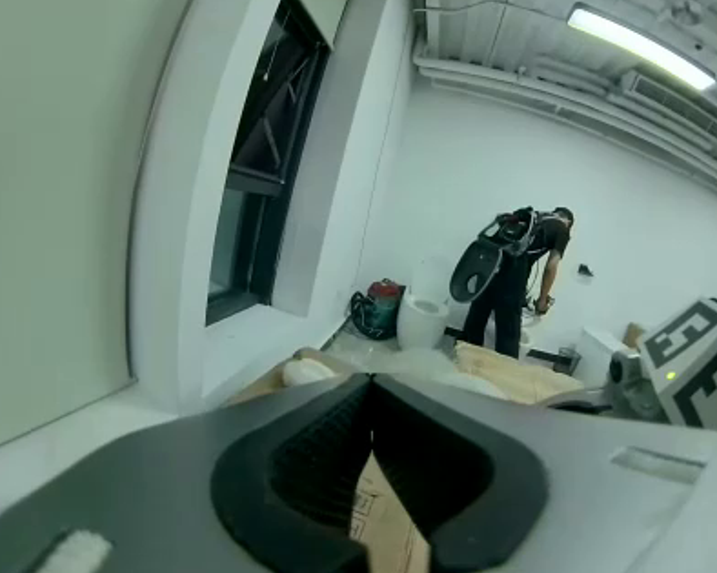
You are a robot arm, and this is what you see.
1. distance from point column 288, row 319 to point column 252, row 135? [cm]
My estimate is 100.0 cm.
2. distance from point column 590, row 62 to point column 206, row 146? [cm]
My estimate is 303.6 cm.
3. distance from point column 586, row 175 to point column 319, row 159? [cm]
My estimate is 273.4 cm.
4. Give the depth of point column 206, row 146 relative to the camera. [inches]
It's 19.4 in away.
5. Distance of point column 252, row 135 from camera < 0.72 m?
No
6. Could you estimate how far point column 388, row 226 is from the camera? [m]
About 2.694 m from the camera.
